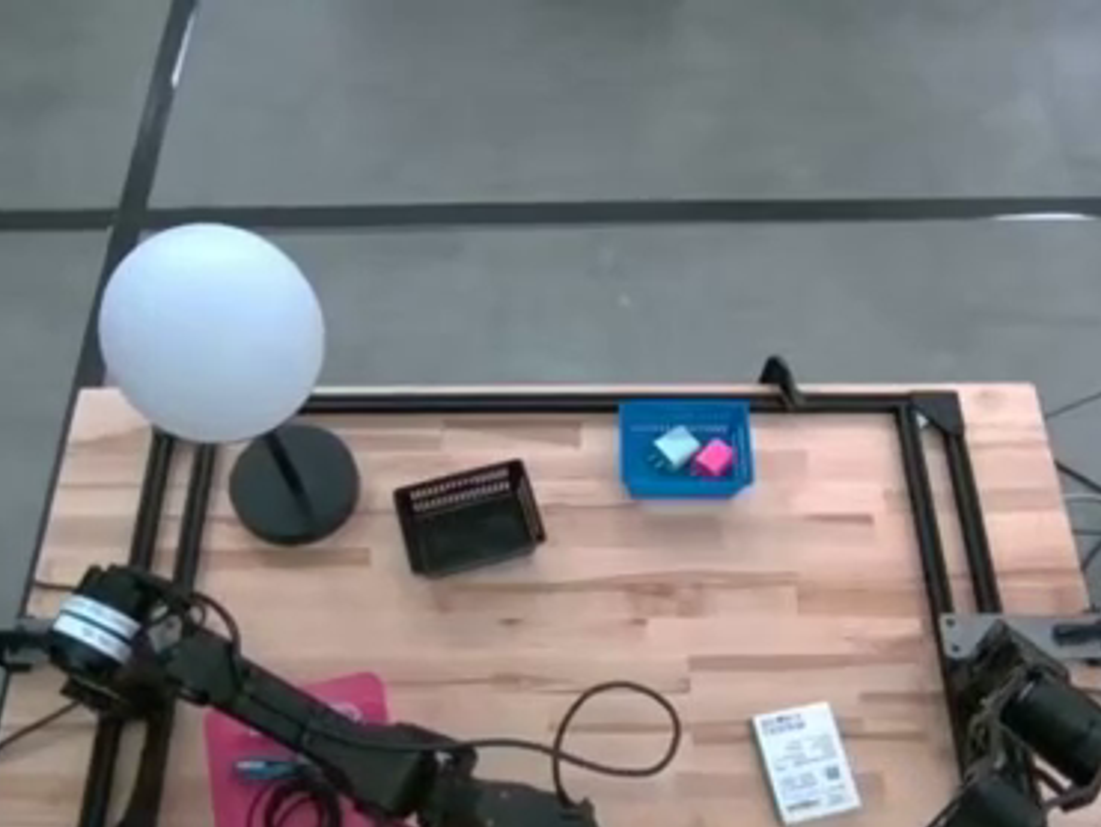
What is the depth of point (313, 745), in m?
0.714
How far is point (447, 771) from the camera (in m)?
0.755
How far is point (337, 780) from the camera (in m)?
0.741
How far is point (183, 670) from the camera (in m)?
0.660
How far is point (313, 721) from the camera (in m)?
0.716
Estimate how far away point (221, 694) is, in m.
0.673
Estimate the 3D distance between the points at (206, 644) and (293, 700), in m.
0.079
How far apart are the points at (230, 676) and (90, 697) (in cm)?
30.5
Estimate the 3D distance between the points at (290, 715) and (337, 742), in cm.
4.5
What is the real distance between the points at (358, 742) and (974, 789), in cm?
44.5
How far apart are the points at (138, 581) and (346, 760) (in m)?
0.205
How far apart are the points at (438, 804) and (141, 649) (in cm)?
35.6
